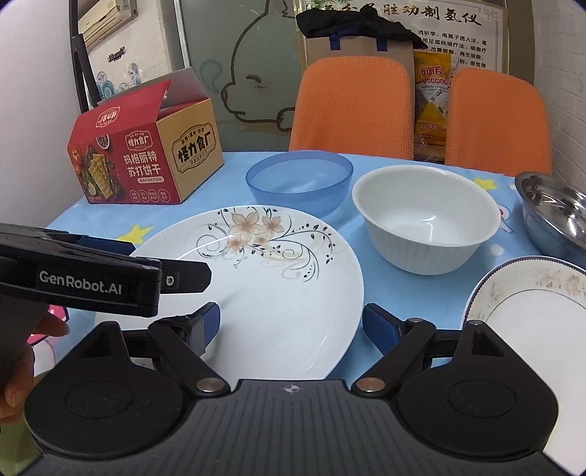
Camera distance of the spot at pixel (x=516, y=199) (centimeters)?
From the lens, the spot at pixel (x=516, y=199) is about 24.8 cm away.
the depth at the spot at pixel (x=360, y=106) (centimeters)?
Seen from the camera, the spot at pixel (x=360, y=106) lies at a depth of 69.2 cm.
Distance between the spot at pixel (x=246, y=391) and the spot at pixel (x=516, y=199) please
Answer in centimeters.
The spot at pixel (x=246, y=391) and the spot at pixel (x=516, y=199) are 35.3 cm apart.
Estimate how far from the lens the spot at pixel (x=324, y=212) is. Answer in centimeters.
Relative to the camera, the spot at pixel (x=324, y=212) sits at a depth of 24.1 cm.
